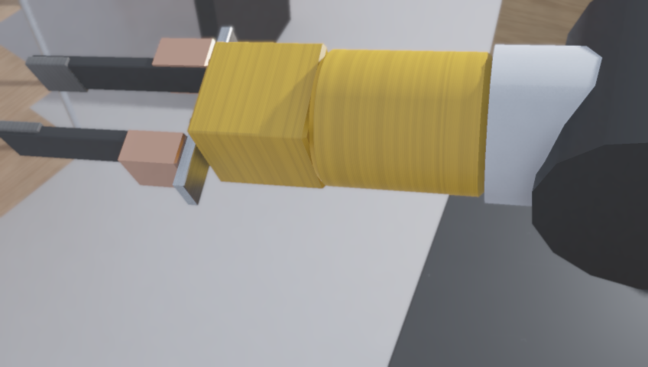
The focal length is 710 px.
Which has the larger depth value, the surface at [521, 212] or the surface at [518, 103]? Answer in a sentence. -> The surface at [521, 212] is the farther one.
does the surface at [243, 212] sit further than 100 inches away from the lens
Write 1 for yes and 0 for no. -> 0
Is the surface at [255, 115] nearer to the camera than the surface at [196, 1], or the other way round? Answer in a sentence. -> The surface at [255, 115] is nearer.
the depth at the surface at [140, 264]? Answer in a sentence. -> It's 67.3 inches away.
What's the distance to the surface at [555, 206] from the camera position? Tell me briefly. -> 11.1 inches, roughly.
